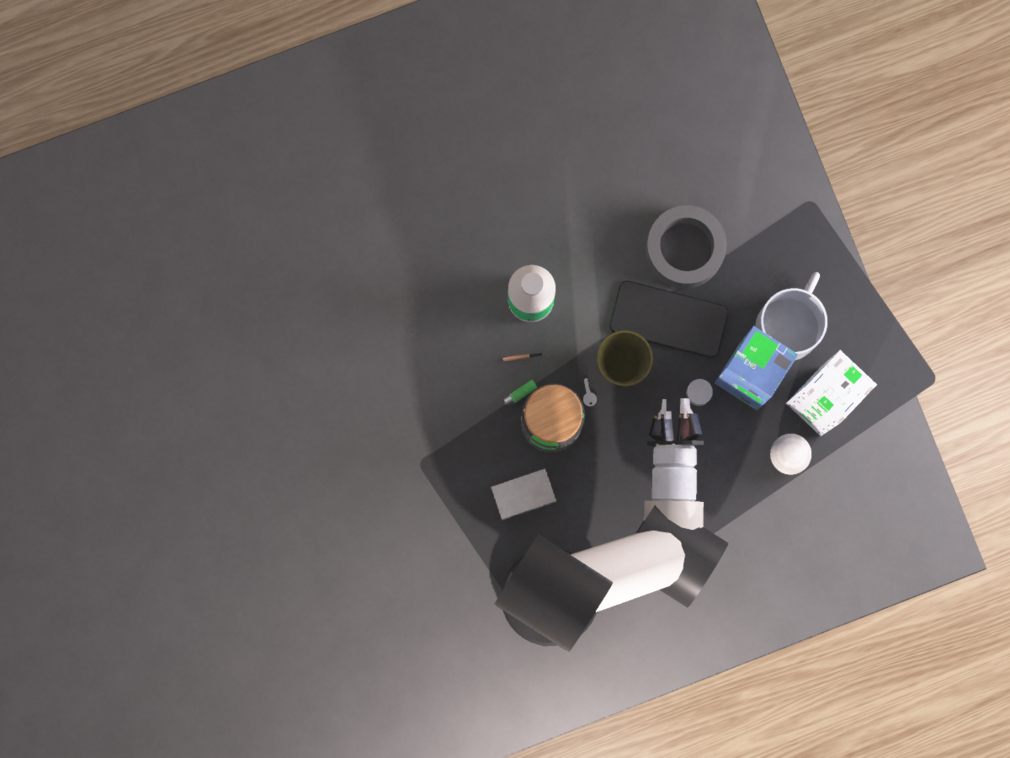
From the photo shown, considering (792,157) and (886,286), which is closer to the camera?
(792,157)

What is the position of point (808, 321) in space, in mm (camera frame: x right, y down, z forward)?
(429, -82, 3596)

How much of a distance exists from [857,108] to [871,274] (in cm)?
29.1

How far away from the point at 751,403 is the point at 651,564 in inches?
13.38

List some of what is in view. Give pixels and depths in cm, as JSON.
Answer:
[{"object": "ball", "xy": [790, 454], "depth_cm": 352.3}, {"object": "mug", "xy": [794, 318], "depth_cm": 359.7}]

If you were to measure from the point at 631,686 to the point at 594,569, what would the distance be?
0.371 meters

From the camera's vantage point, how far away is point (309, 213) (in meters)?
3.616

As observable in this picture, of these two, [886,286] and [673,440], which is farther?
[886,286]

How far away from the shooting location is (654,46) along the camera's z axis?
11.952 ft

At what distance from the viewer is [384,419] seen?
3585mm

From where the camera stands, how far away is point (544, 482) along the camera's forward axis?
3.550 meters

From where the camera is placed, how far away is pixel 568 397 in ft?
11.322

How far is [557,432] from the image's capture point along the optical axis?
11.305 feet

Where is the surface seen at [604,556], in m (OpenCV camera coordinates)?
(0.128, 0.228, 3.269)

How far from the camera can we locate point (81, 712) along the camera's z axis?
354.0 cm

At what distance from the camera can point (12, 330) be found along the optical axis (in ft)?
11.802

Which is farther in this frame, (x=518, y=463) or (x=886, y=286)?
(x=886, y=286)

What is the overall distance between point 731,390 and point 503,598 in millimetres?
552
